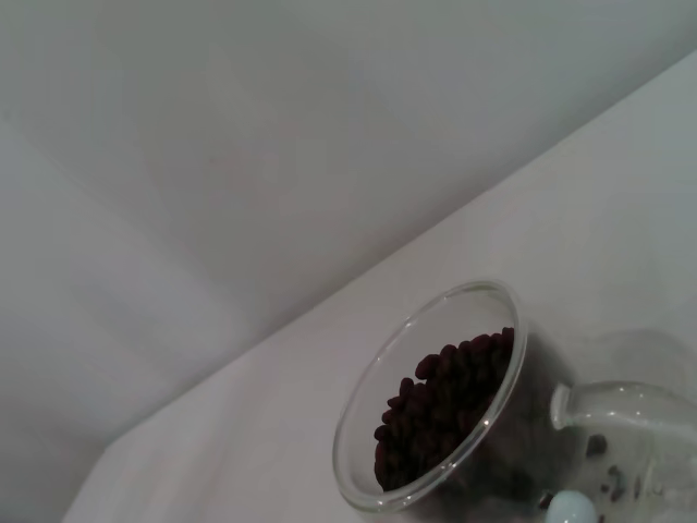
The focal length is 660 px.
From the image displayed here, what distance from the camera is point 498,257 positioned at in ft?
1.361

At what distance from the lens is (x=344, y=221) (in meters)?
0.548

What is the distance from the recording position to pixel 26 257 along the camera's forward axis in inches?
24.70

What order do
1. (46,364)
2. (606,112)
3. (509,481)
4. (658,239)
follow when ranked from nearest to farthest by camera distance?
(509,481) → (658,239) → (606,112) → (46,364)

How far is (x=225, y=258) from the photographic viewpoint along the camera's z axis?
59.7 centimetres

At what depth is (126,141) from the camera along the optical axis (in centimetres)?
52.2

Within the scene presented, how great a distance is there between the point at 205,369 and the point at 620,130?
49.2 centimetres

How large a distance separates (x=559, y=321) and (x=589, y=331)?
0.075 ft

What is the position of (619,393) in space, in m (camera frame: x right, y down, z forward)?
(0.074, 0.037, 0.186)

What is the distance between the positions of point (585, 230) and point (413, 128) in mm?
166

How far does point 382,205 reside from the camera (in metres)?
0.530

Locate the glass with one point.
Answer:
[365, 430]

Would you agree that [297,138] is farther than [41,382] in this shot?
No

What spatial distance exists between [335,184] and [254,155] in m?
0.068

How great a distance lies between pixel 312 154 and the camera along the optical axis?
50.7 cm

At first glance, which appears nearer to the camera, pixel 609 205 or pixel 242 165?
pixel 609 205

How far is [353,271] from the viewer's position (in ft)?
1.919

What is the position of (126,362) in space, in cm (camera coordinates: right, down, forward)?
(-25.0, 10.8, 72.3)
